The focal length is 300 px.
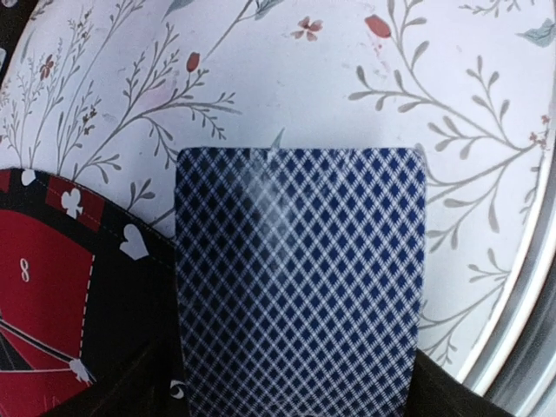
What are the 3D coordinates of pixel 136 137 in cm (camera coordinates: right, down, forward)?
(-5.5, -2.7, 10.7)

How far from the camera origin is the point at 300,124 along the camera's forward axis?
0.095m

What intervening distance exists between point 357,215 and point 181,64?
3.42 inches

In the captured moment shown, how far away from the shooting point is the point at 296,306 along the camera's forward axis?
0.067m

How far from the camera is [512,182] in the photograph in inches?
3.23

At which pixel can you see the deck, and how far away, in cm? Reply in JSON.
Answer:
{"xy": [300, 278], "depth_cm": 6.7}

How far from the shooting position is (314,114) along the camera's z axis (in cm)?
9.4

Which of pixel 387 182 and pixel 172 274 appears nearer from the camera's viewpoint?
pixel 387 182

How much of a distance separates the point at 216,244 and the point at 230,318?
19 millimetres

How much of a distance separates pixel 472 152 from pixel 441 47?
0.039 meters

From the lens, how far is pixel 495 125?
0.082 meters

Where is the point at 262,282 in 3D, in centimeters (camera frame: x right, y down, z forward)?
(-0.3, 1.8, 6.8)

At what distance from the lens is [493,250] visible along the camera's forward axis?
0.085m

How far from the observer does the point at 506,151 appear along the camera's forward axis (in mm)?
82

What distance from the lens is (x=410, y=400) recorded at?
6.7 centimetres

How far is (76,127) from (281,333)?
0.409ft

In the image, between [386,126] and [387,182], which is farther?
[386,126]
